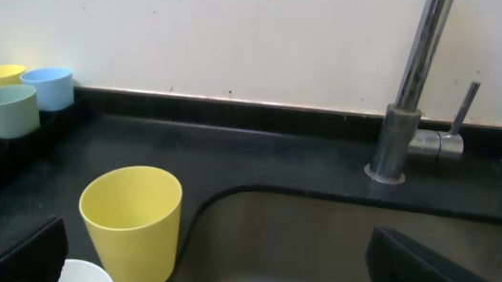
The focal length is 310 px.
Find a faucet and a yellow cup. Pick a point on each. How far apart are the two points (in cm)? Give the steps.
Faucet: pixel (404, 139), depth ≈ 35.4 cm
Yellow cup: pixel (129, 205), depth ≈ 26.8 cm
Gap across the image ≈ 29.4 cm
Depth gap = 35.4 - 26.8 = 8.6 cm
Distance = √(gap across the image² + depth gap²) = √(29.4² + 8.6²) = 30.6 cm
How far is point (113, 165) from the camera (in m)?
0.413
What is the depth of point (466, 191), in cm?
37.2
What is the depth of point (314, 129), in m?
0.474
